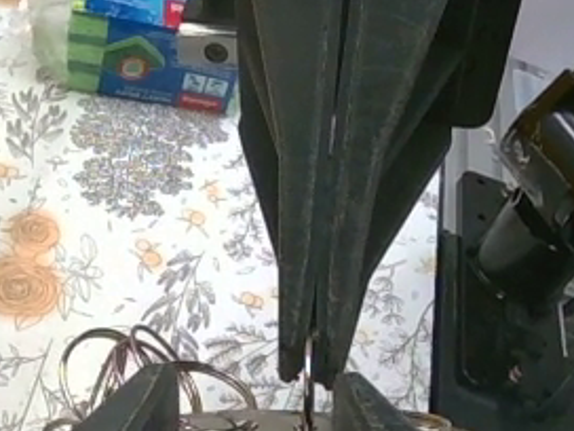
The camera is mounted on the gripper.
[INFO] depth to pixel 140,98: 22.4 inches
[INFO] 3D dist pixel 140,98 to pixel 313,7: 17.2 inches
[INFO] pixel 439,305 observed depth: 20.8 inches
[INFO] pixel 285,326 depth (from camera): 5.9 inches
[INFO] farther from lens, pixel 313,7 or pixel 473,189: pixel 473,189
